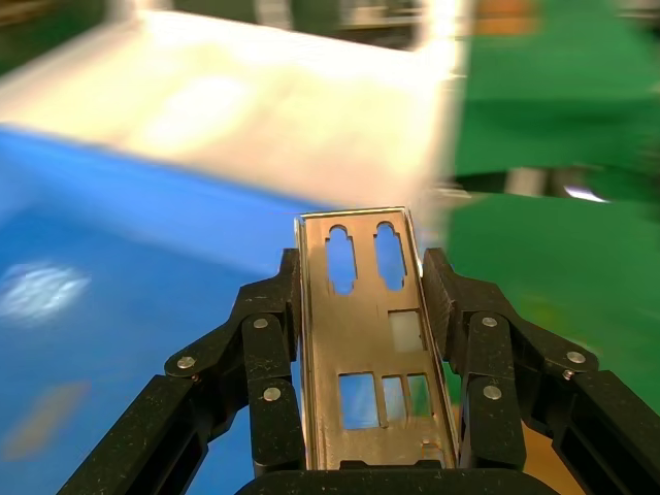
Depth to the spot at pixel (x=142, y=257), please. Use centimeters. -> 32.1cm
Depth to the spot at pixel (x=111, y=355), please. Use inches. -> 10.6in
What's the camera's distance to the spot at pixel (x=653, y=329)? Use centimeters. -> 56.4cm
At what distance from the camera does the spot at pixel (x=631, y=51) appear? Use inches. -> 45.6in
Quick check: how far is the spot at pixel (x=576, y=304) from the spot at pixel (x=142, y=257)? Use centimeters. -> 55.4cm
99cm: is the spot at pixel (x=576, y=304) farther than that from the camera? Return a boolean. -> false
